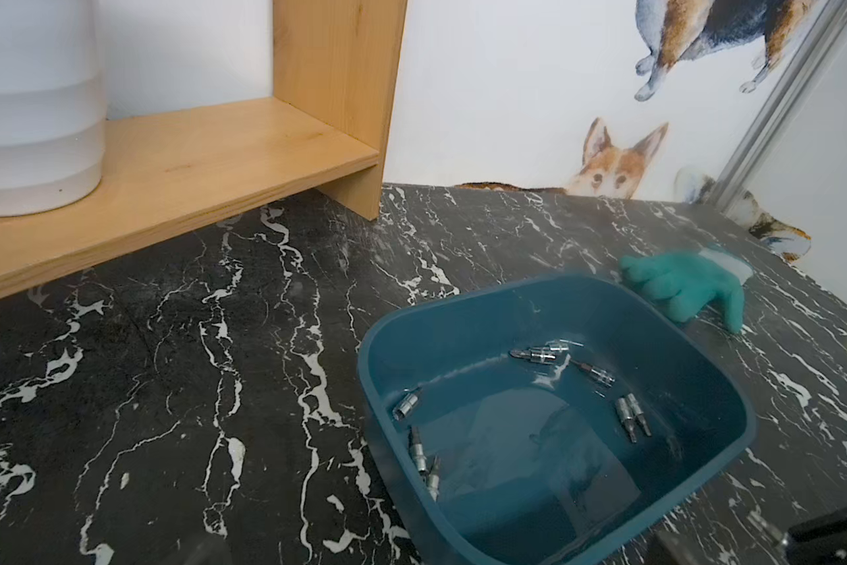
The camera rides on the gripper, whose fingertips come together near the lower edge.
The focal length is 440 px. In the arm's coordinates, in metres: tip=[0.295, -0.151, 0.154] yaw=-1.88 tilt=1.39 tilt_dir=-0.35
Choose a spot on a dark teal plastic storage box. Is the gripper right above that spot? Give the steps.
Dark teal plastic storage box: at (507, 536)
Spot straight below the gripper: below the image
Error right in the image ~ 0.073 m
Error up in the image ~ 0.082 m
Image right, in the arm's axes = (cos(yaw), sin(yaw)) = (cos(-1.88), sin(-1.88)) = (-0.304, -0.953)
Image up, in the arm's axes = (-sin(yaw), cos(yaw)) = (0.953, -0.304)
Move = error right * image right + error up * image up = 0.073 * (-0.304, -0.953) + 0.082 * (0.953, -0.304) = (0.056, -0.094) m
Target = tip + move = (0.295, -0.151) + (0.056, -0.094) = (0.351, -0.245) m
Length of the move = sqrt(0.056**2 + (-0.094)**2) = 0.109 m
Lined up (within 0.02 m)? 0.109 >= 0.02, so no
